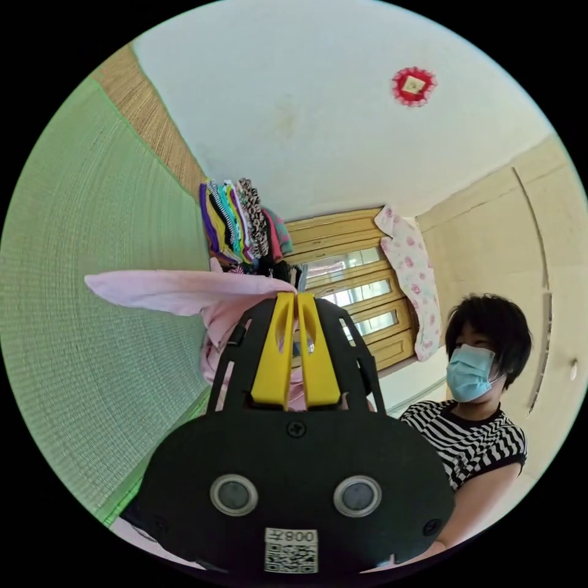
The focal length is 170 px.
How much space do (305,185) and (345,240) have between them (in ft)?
3.11

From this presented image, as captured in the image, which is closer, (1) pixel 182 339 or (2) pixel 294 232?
(1) pixel 182 339

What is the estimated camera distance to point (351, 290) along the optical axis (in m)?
2.17

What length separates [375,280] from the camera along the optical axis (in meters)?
2.17

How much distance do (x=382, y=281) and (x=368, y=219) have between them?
0.86 metres

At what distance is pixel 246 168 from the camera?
96.2 cm

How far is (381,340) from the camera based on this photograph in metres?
2.25

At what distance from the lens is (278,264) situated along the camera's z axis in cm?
160.8

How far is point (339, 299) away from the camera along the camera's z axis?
217.5 cm

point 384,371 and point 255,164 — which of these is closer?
point 255,164

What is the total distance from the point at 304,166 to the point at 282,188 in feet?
0.96

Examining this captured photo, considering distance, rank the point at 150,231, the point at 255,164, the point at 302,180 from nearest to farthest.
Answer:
the point at 150,231, the point at 255,164, the point at 302,180

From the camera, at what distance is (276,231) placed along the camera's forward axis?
1.56 metres

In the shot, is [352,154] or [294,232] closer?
[352,154]

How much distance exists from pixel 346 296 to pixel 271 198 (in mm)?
1464

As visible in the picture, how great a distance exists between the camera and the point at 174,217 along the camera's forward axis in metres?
0.54

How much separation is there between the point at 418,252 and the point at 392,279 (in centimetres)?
62.6

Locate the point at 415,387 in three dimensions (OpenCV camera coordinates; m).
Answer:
(2.199, 1.596, 2.465)

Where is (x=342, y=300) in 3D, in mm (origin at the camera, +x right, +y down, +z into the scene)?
(607, 1, 2181)

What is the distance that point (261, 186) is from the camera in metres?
1.21

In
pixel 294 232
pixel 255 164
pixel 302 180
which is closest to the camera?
pixel 255 164

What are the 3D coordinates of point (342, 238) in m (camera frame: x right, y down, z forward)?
(0.595, -0.785, 2.061)

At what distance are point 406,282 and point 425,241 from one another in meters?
1.36
